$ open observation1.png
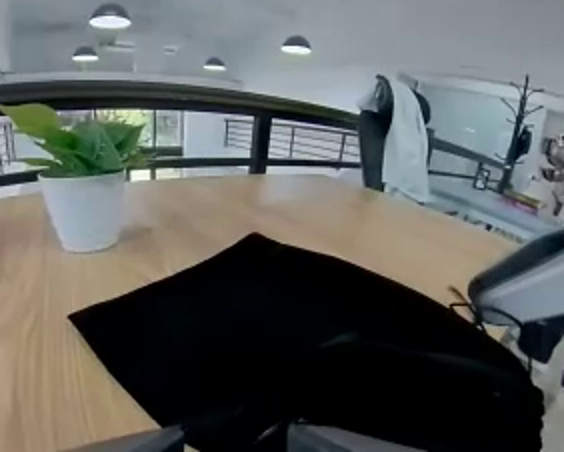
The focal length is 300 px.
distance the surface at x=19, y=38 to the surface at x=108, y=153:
642 cm
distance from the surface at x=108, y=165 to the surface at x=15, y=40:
644 cm
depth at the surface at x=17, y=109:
28 cm
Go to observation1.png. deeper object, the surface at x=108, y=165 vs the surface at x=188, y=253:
The surface at x=188, y=253
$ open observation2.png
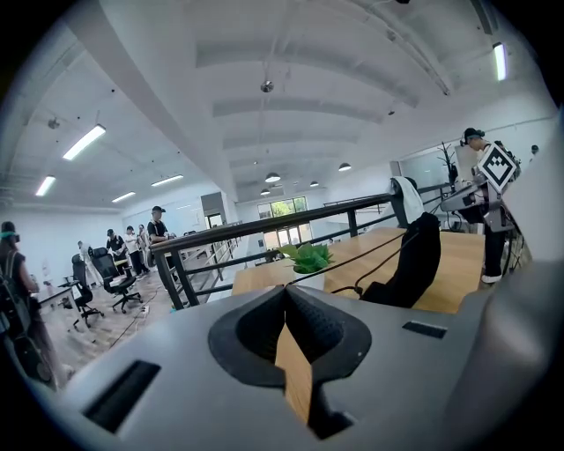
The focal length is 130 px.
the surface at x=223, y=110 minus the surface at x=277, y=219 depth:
155 cm
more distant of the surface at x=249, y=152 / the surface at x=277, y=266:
The surface at x=249, y=152
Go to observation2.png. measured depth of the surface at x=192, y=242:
79 cm
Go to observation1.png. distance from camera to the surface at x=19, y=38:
383 cm
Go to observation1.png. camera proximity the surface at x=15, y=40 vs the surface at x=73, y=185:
The surface at x=73, y=185
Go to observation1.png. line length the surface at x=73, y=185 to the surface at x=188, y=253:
16 cm
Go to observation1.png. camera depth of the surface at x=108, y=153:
31 cm
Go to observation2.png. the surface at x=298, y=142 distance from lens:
436 cm
